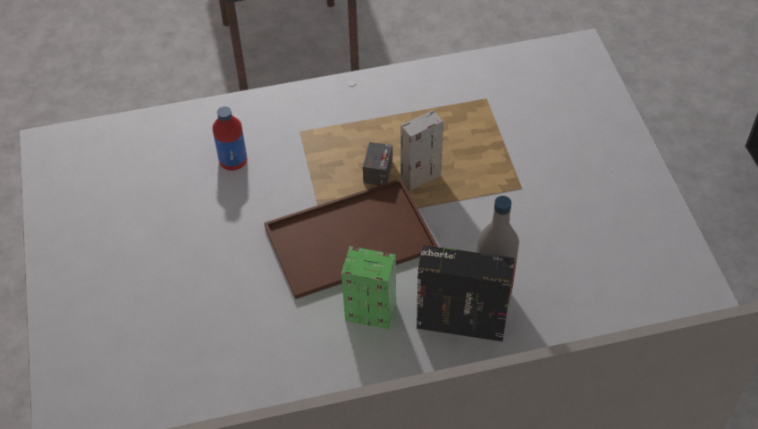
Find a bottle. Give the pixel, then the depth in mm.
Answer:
[229, 140], 2290 mm

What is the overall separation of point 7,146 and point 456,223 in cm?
188.8

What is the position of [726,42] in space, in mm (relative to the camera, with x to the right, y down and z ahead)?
(1206, -598, 3786)

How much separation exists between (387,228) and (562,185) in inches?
15.40

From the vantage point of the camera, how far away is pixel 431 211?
228.9cm

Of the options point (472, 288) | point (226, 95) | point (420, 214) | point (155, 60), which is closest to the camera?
point (472, 288)

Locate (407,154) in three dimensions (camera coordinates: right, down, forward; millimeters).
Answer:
(58, -124, 2243)

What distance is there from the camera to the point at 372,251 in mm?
2025

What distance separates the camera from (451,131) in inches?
95.38

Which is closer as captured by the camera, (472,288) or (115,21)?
(472,288)

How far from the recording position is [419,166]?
7.469ft

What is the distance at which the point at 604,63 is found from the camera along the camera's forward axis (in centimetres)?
254.9

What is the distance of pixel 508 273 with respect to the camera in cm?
194.8

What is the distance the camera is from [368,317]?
209.7 cm

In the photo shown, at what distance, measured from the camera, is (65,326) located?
2130mm

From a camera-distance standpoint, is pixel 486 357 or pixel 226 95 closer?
pixel 486 357

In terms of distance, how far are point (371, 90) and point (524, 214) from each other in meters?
0.484

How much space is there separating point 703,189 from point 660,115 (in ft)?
1.070
